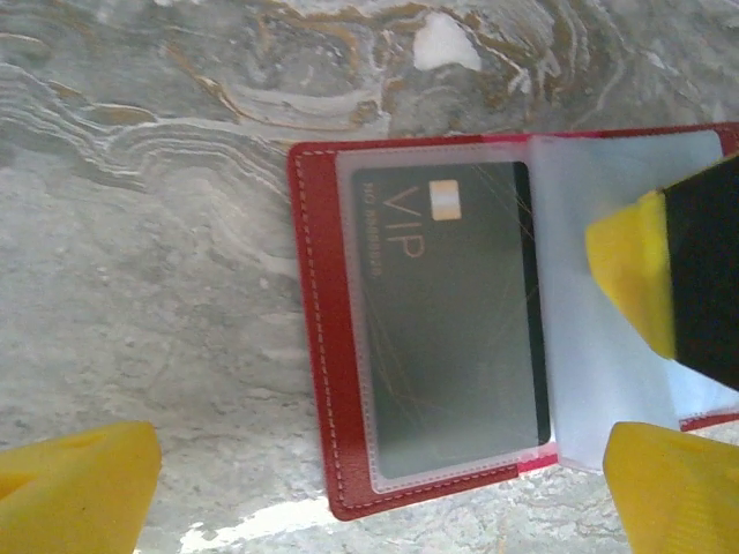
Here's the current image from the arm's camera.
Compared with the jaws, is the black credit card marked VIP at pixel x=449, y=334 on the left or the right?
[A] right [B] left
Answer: A
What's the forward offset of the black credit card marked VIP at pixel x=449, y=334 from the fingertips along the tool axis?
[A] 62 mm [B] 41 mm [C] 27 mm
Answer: B
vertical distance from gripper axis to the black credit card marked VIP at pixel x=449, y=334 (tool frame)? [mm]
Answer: up 2 mm
